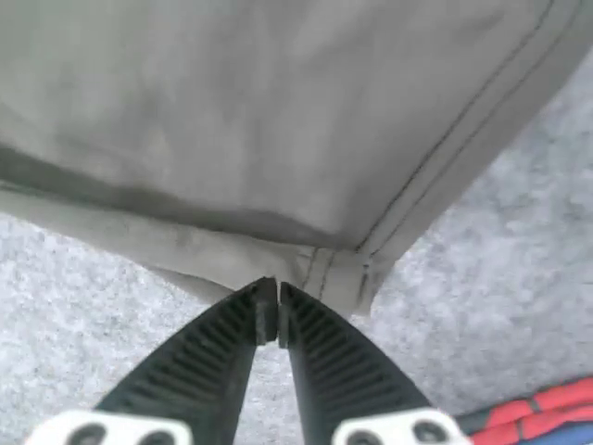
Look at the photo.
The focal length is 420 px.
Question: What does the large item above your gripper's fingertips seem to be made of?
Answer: Woven fabric

Question: By what amount is pixel column 15, row 307 deeper than pixel column 478, row 76, in cm? Number only.
Answer: 5.7

Question: How much distance separates the camera from the spot at column 279, row 121, in cm? Number only.
Answer: 14.3

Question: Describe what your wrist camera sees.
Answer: A grey-green piece of cloth with stitched seams lies across a speckled light grey surface. The two dark fingers of a gripper reach in from the bottom, with their tips by a corner of the cloth. Something red and blue is partly visible in the bottom right corner.

Question: How do pixel column 543, row 250 and pixel column 479, row 55 compare, which is closer to the camera?
Answer: pixel column 479, row 55

Question: Are the camera and pixel column 351, row 312 more than 10 centimetres apart? (yes/no)
Answer: Yes

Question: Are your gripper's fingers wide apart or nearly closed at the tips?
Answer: Nearly closed

